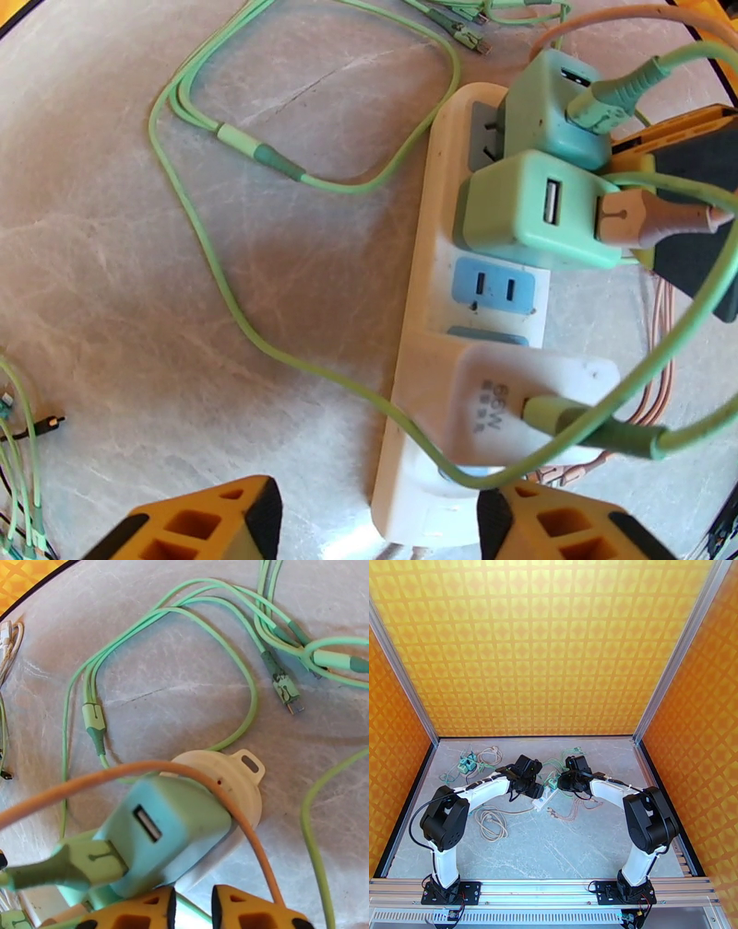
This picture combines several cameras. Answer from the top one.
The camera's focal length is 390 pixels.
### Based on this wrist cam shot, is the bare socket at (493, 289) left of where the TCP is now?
No

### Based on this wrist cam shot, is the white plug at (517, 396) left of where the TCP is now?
No

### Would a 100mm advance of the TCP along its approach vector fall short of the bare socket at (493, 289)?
No

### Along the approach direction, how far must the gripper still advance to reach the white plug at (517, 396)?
Around 13mm

